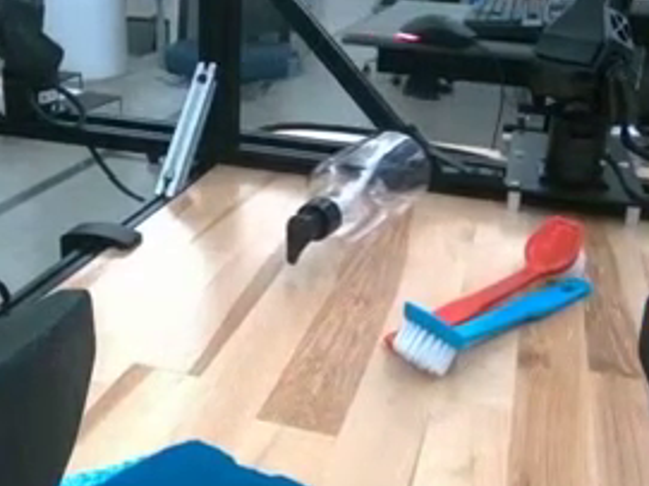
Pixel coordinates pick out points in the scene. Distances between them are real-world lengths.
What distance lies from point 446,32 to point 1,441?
73.6cm

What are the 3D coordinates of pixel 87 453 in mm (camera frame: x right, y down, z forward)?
(-123, 109, 404)

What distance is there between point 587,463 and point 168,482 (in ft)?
0.76

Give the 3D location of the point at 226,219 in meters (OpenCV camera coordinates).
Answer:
(-0.085, -0.022, 0.666)

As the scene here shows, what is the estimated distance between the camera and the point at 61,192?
2.47 metres

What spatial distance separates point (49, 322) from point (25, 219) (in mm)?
2366

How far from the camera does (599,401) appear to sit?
18.59 inches

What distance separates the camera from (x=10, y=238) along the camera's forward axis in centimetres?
218.0

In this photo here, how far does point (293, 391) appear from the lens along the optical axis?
46.5 cm

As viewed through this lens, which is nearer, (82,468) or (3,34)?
(82,468)

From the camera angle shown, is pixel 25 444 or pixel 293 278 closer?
pixel 25 444

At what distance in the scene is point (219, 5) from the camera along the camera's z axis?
2.494 ft

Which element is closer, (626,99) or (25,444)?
(25,444)

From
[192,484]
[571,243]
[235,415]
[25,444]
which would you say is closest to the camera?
[25,444]

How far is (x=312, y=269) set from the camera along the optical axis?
59.8 cm

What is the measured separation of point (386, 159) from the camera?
2.125 ft

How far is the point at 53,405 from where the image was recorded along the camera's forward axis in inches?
3.65

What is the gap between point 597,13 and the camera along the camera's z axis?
2.229 feet

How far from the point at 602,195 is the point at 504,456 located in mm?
386

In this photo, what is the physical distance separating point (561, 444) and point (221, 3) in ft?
1.74

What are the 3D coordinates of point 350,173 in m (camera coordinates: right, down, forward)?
(0.021, -0.058, 0.631)

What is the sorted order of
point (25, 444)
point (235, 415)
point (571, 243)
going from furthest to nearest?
point (571, 243) > point (235, 415) > point (25, 444)

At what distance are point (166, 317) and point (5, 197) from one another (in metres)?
2.13
